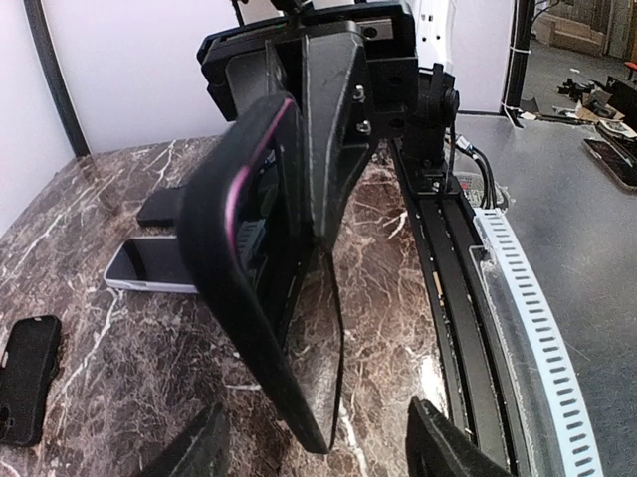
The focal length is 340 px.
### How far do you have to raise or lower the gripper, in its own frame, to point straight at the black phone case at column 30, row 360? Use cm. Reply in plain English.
The up/down move of the end effector in its own frame that lines it up with the black phone case at column 30, row 360 is 13.2 centimetres down.

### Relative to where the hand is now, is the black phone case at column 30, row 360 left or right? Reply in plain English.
With respect to the fingers, the black phone case at column 30, row 360 is located on the left.

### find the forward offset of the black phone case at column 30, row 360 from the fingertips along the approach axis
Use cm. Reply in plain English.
Projected onto the approach axis, the distance from the fingertips to the black phone case at column 30, row 360 comes to 12.0 centimetres.

